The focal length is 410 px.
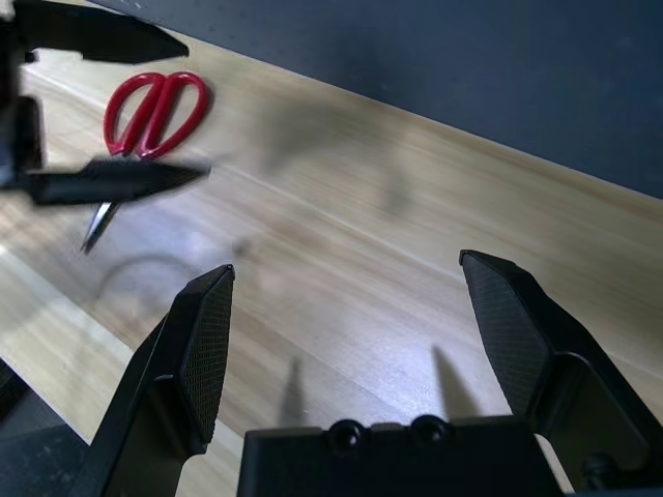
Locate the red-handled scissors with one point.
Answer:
[155, 117]

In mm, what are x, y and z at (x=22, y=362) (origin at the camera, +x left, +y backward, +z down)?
(195, -257, 73)

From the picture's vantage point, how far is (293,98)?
1.049ft

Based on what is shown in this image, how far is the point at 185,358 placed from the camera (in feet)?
0.28

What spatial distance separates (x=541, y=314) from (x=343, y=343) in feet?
0.52

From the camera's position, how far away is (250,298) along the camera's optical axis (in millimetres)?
255

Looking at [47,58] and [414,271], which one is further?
[47,58]

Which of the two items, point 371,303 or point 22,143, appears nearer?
point 22,143

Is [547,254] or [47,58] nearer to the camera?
[547,254]

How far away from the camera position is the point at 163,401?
3.20 inches

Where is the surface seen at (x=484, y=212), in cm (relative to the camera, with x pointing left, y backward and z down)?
(-10.0, -25.9, -2.3)

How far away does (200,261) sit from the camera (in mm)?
270

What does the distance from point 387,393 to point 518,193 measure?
0.15 metres

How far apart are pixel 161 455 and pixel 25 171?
160mm

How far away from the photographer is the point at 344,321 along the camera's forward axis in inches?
9.53

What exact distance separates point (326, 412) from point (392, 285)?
0.08 m

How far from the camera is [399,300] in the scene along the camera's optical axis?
0.798 feet

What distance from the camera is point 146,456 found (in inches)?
2.94
